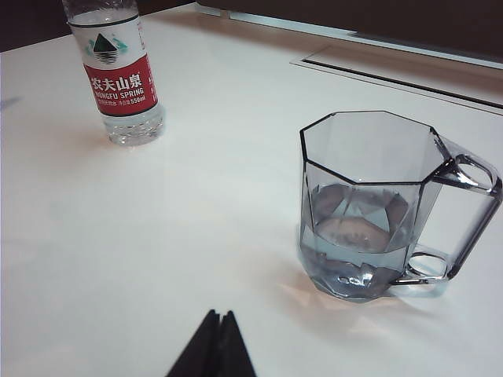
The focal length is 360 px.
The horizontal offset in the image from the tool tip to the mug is 7cm right.
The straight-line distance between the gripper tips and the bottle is 32cm.
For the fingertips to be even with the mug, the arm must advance 9cm.
